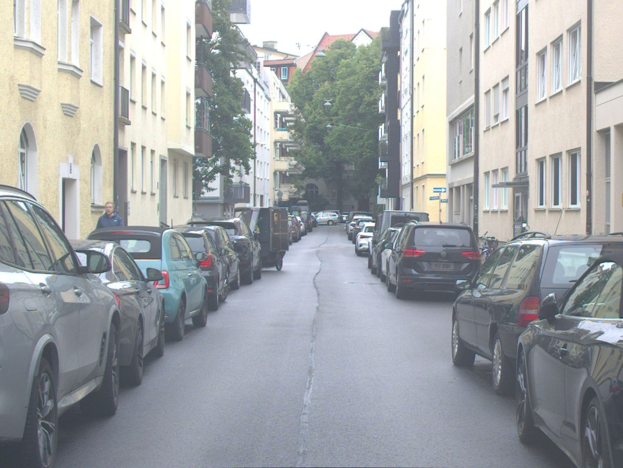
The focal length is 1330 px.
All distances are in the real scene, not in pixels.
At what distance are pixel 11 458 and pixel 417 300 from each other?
20.4 metres

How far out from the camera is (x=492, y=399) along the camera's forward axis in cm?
1184

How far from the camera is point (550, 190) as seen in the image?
35.0 meters

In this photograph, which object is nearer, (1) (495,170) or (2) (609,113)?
(2) (609,113)

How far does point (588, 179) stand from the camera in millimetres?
29576

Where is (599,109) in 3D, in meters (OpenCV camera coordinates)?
(6.10, -2.61, 28.16)

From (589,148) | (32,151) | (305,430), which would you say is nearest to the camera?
(305,430)

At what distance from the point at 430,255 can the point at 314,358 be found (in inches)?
476

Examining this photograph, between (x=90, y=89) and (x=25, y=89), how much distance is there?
244 inches

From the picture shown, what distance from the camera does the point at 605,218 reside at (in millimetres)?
27300

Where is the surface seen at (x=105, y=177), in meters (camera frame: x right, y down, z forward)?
(-5.56, -1.52, 36.10)

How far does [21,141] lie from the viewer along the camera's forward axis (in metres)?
25.6

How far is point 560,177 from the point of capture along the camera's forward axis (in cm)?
3296

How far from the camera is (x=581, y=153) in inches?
1200

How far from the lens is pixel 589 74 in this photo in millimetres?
30193

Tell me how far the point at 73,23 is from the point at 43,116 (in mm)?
4131

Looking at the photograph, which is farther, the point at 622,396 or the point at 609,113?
the point at 609,113

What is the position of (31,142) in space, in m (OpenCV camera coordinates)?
(-5.53, -1.80, 26.36)

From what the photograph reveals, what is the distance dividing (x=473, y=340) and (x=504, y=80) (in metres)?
31.5

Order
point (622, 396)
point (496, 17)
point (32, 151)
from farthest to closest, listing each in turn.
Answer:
point (496, 17)
point (32, 151)
point (622, 396)

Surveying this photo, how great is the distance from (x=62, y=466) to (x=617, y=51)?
839 inches

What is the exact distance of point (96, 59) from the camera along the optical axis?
1315 inches
